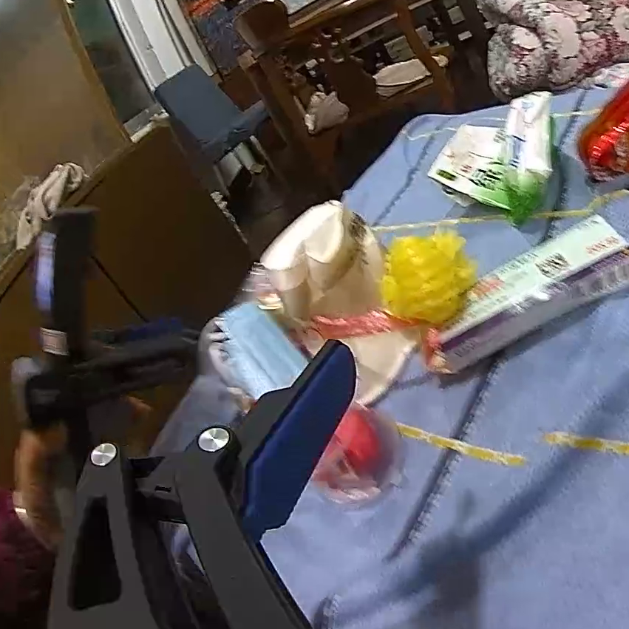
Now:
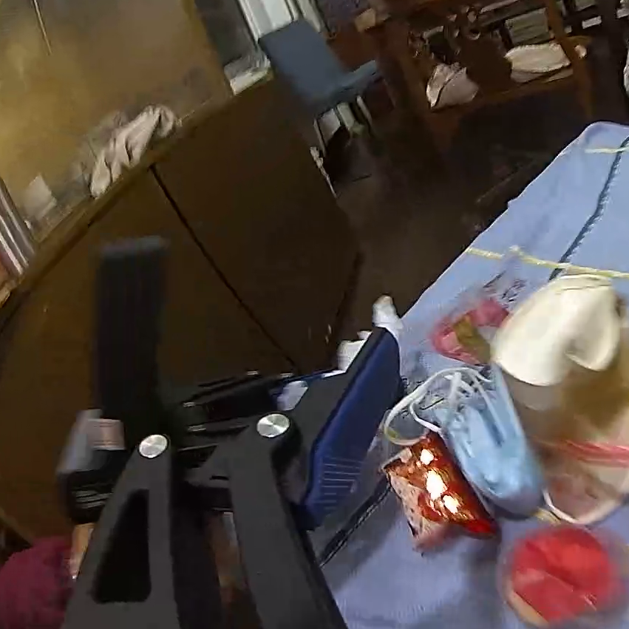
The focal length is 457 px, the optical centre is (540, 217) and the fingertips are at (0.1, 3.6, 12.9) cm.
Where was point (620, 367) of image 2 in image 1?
[366, 274]
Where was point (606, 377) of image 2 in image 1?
[341, 274]
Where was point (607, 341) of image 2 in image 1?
[334, 242]
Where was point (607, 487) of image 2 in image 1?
[372, 373]
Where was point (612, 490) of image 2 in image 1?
[378, 376]
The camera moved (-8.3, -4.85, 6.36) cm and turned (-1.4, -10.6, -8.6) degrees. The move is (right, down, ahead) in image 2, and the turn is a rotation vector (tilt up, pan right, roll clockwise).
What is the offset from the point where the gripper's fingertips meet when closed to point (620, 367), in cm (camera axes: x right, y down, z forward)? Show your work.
In image 1: (366, 274)
Lens distortion: too large to triangulate
Depth by eye ≈ 16.4 cm
Right of the camera ≈ 3.0 cm
Down from the camera ≈ 5.7 cm
From the fingertips = (right, down, depth) - fingertips = (3.0, 5.7, 16.4) - (0.1, 3.6, 12.9) = (2.9, 2.1, 3.5) cm
Between the fingers? no
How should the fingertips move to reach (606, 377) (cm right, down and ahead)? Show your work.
In image 1: (341, 274)
Lens distortion: too large to triangulate
Depth by eye ≈ 15.7 cm
Right of the camera ≈ 2.4 cm
Down from the camera ≈ 5.8 cm
From the fingertips = (right, down, depth) - fingertips = (2.4, 5.8, 15.7) - (0.1, 3.6, 12.9) = (2.3, 2.2, 2.8) cm
Between the fingers? no
